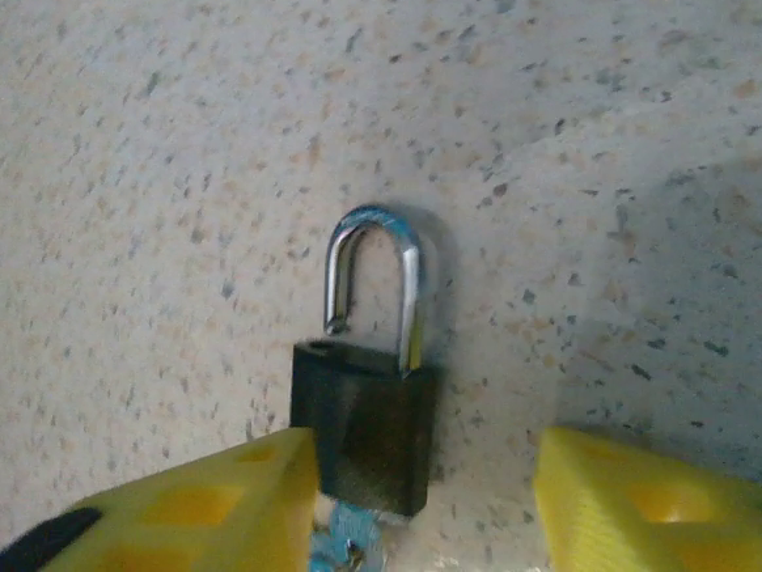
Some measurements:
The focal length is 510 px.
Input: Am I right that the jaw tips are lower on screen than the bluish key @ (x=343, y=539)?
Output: Nope.
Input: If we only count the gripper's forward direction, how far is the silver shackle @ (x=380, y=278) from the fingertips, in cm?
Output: Something like 2.7 centimeters.
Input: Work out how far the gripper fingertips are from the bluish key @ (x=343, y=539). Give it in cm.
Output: About 3.7 centimeters from the bluish key @ (x=343, y=539).
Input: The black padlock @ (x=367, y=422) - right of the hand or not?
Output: Nope.
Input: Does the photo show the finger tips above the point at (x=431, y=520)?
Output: Yep.
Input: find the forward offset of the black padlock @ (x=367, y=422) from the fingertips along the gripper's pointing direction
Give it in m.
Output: 0.006 meters from the fingertips.
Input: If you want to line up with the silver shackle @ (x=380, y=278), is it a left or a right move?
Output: For the silver shackle @ (x=380, y=278), it's left.
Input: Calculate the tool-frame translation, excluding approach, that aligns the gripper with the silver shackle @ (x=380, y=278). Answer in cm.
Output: Shift 1.0 centimeters left and 2.2 centimeters up.
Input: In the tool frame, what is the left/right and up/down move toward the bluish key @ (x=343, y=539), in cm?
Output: Shift 1.8 centimeters left and 3.2 centimeters down.
